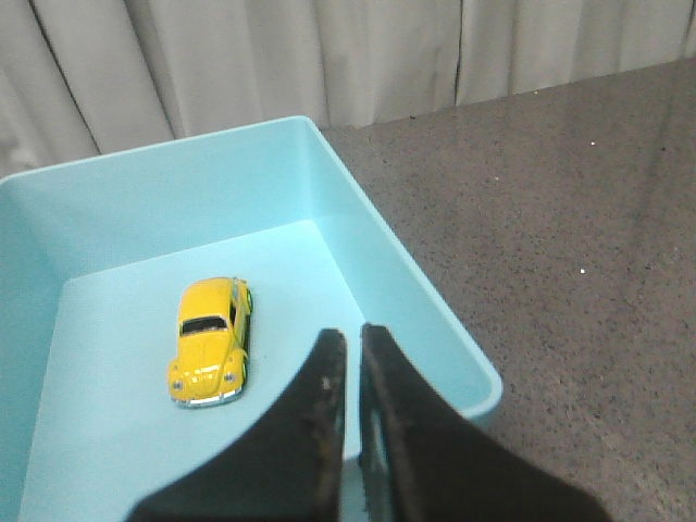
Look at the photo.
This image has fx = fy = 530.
What would you say the width of the car seen at 209,364 is? roughly 45 mm
Work out how long the car seen at 209,364 is. roughly 87 mm
